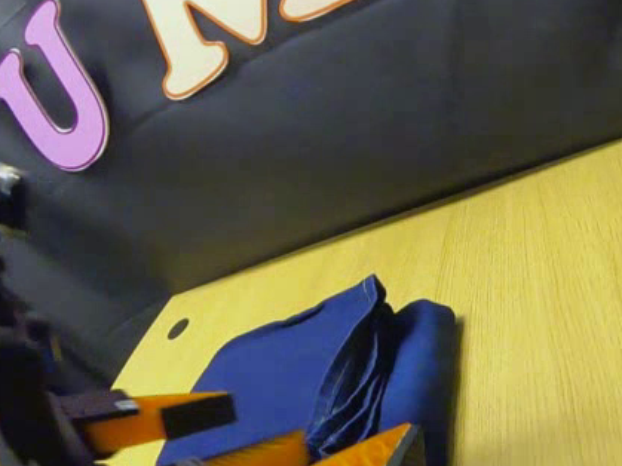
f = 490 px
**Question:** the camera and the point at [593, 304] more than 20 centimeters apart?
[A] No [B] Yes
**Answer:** [B]

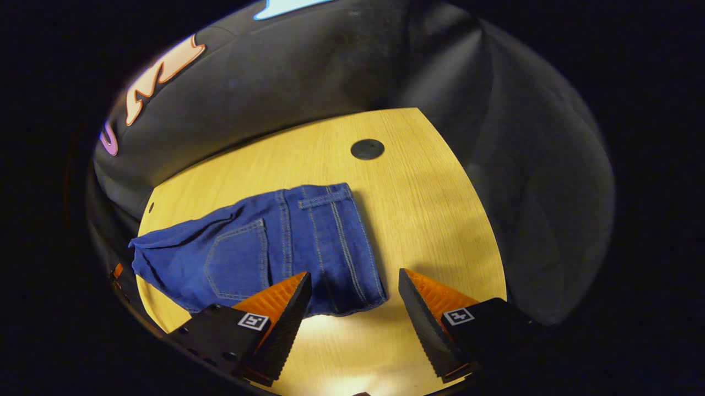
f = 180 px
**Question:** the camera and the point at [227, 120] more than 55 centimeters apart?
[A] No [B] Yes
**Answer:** [A]

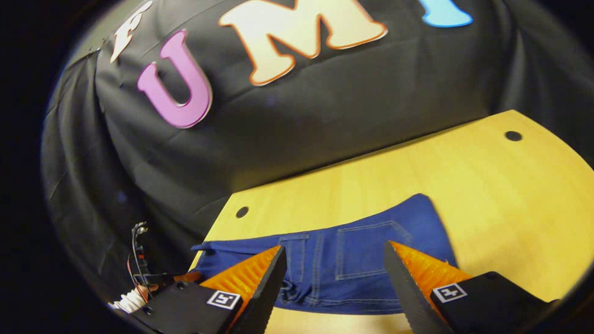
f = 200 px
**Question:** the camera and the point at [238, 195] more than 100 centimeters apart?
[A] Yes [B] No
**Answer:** [B]

